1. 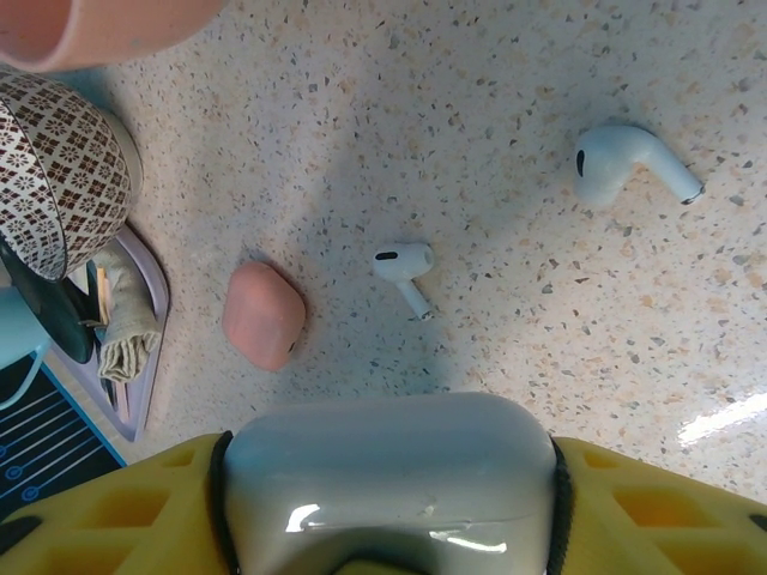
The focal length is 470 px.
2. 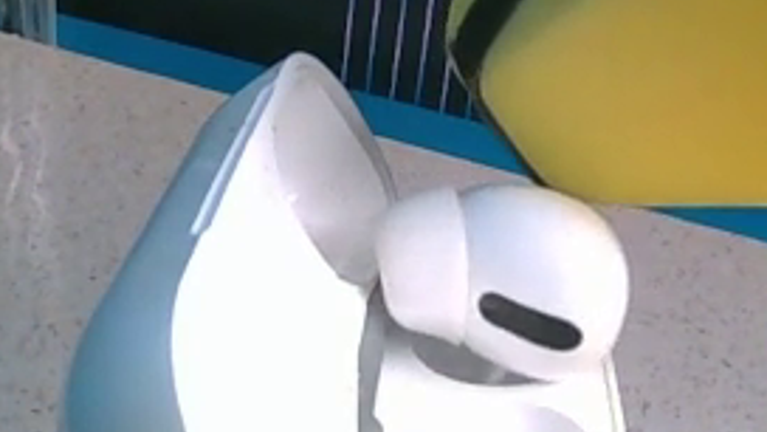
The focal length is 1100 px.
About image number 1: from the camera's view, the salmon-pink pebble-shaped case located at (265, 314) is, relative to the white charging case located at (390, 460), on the left.
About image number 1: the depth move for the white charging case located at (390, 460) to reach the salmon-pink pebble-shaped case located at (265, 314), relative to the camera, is farther
